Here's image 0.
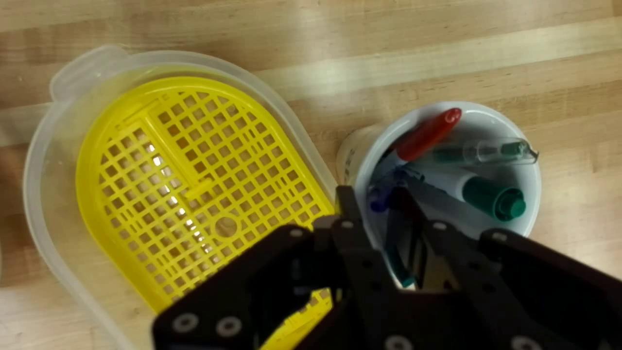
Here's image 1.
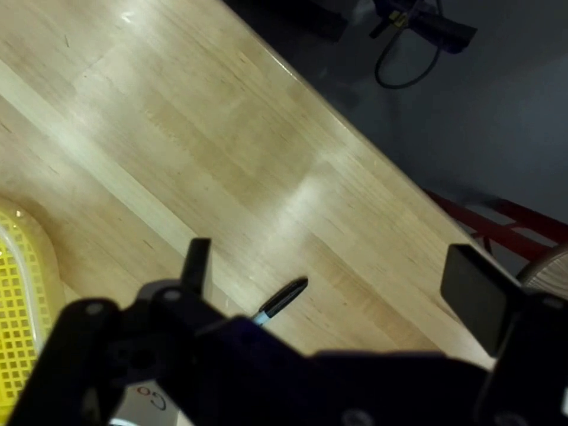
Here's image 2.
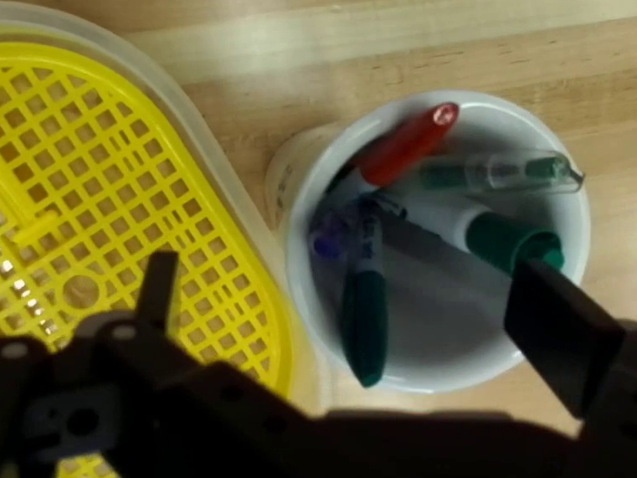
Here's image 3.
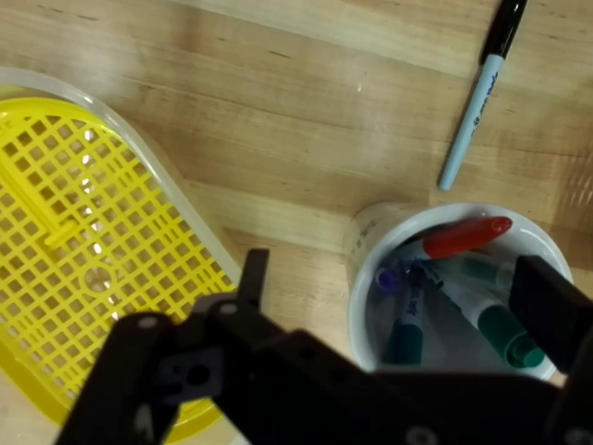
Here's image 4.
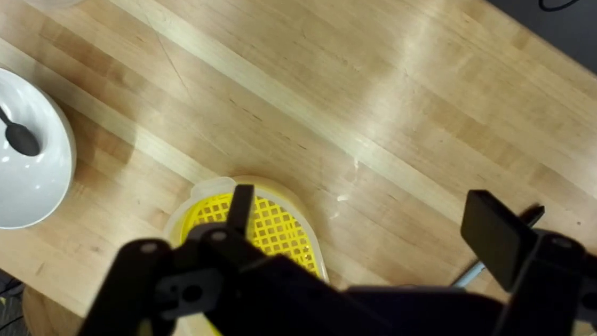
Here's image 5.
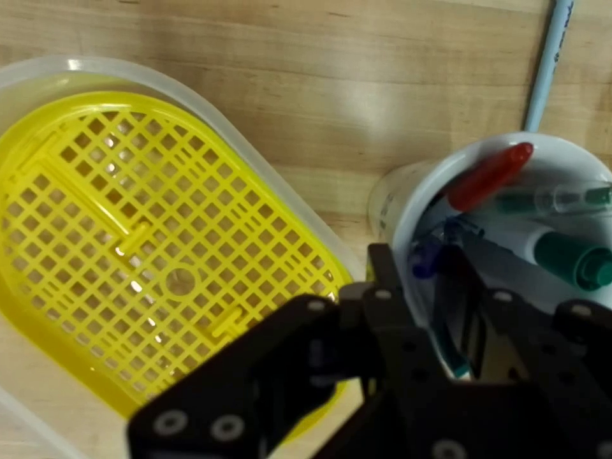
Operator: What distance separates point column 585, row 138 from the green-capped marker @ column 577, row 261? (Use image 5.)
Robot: From point column 585, row 138 to the green-capped marker @ column 577, row 261 it is 17.3 cm.
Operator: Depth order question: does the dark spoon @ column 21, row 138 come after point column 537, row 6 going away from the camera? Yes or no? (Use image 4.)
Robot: No
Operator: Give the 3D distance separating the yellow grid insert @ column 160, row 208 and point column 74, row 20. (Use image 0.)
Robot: Taking depth into account, the yellow grid insert @ column 160, row 208 and point column 74, row 20 are 14.9 cm apart.
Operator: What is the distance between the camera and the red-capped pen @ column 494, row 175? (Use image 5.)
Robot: From the look of it, the red-capped pen @ column 494, row 175 is 15.9 cm from the camera.
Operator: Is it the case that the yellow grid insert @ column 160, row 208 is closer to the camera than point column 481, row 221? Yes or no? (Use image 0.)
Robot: No
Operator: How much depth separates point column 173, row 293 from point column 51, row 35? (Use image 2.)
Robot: Point column 51, row 35 is more remote from the camera than point column 173, row 293 by 11.3 cm.
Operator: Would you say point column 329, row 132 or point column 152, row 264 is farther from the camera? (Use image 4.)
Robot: Between point column 329, row 132 and point column 152, row 264, the one lying at greater depth is point column 329, row 132.
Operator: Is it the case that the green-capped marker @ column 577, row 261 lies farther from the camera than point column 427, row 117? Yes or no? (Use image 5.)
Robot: No
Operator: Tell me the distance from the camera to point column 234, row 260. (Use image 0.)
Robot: The photo places point column 234, row 260 at a depth of 10.5 cm.
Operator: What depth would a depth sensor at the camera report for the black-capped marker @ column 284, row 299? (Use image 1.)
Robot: The depth of the black-capped marker @ column 284, row 299 is 42.5 cm.
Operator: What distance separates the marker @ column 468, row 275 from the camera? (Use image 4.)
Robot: From where the picture was taken, the marker @ column 468, row 275 is about 45.9 cm away.
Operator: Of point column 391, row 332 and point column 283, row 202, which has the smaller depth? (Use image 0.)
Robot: Point column 391, row 332 and point column 283, row 202 differ in depth, and the closer of them is point column 391, row 332.
